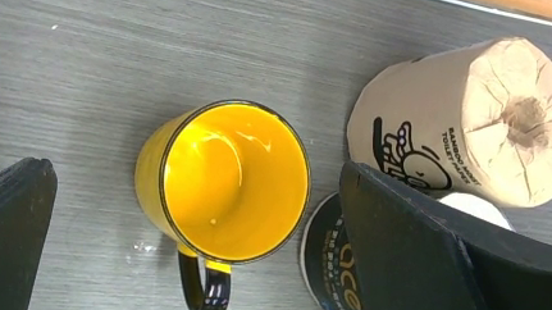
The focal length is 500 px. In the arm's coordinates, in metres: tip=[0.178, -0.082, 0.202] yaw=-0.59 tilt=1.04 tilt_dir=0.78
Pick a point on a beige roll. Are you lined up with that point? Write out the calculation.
Beige roll: pixel (478, 118)
Spot straight below the gripper: (101, 177)
Offset right in the image ≈ 0.198 m
Offset up in the image ≈ 0.034 m
Image right, in the arm's axes = (cos(yaw), sin(yaw)) = (cos(-0.59), sin(-0.59)) = (0.831, -0.556)
Image up, in the arm's axes = (-sin(yaw), cos(yaw)) = (0.556, 0.831)
Move = offset right · image right + offset up · image up = 0.198 · (0.831, -0.556) + 0.034 · (0.556, 0.831) = (0.183, -0.082) m
Target = tip + move = (0.178, -0.082) + (0.183, -0.082) = (0.361, -0.164) m
Distance to move = √(0.183² + (-0.082)²) = 0.201 m
Lined up (within 0.02 m)? 0.201 ≥ 0.02, so no
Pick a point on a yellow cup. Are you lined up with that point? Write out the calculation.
Yellow cup: pixel (222, 172)
Spot straight below the gripper: (101, 177)
Offset right in the image ≈ 0.080 m
Offset up in the image ≈ 0.004 m
Image right, in the arm's axes = (cos(yaw), sin(yaw)) = (cos(-0.59), sin(-0.59)) = (0.831, -0.556)
Image up, in the arm's axes = (-sin(yaw), cos(yaw)) = (0.556, 0.831)
Move = offset right · image right + offset up · image up = 0.080 · (0.831, -0.556) + 0.004 · (0.556, 0.831) = (0.069, -0.041) m
Target = tip + move = (0.178, -0.082) + (0.069, -0.041) = (0.247, -0.123) m
Distance to move = √(0.069² + (-0.041)²) = 0.080 m
Lined up (within 0.02 m)? 0.080 ≥ 0.02, so no
